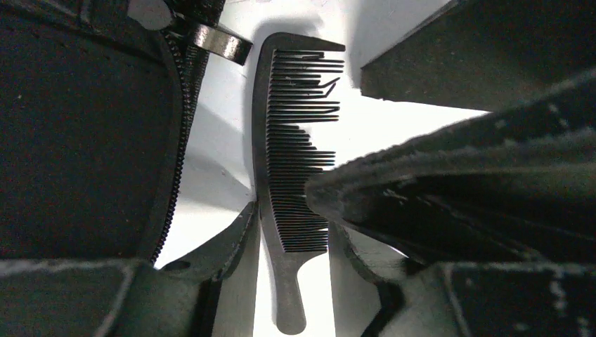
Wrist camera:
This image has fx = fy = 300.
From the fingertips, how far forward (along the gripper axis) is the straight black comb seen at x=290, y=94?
Roughly 1.9 cm ahead of the tips.
